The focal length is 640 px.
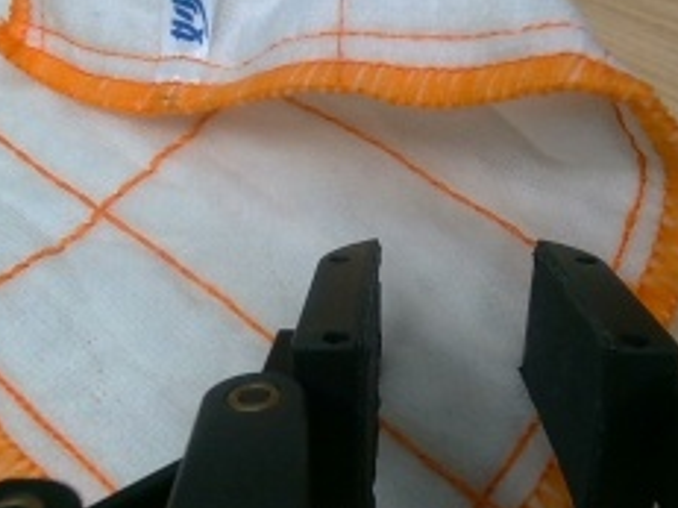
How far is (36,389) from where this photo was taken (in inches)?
4.56

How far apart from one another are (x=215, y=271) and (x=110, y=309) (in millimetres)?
20

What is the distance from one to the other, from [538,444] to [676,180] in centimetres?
6.0

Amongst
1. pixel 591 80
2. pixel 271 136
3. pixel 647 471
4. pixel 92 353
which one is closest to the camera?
pixel 647 471

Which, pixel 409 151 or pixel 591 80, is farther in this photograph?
pixel 409 151

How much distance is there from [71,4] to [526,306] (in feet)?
0.39

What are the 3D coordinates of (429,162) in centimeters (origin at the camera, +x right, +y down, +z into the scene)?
(1.9, -1.9, 13.0)

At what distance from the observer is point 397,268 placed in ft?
0.35

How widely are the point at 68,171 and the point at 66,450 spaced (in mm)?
59

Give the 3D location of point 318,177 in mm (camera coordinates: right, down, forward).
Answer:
(-4, -16, 132)

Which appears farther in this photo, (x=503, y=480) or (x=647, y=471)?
(x=503, y=480)

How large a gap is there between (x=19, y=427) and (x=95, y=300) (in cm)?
2.5

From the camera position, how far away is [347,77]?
0.12 m

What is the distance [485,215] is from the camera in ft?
0.36

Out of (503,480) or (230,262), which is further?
(230,262)

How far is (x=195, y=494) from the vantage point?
0.183ft

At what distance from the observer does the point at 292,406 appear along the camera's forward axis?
0.217 feet

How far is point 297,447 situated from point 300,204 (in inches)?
2.94

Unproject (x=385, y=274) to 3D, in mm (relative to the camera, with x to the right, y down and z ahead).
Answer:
(8, 3, 105)

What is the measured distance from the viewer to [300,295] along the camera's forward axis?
11.9 centimetres

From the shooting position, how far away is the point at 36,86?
15.2 centimetres

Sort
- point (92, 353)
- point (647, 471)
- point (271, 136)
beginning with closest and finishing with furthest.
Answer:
point (647, 471) → point (92, 353) → point (271, 136)

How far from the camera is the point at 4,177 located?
140mm
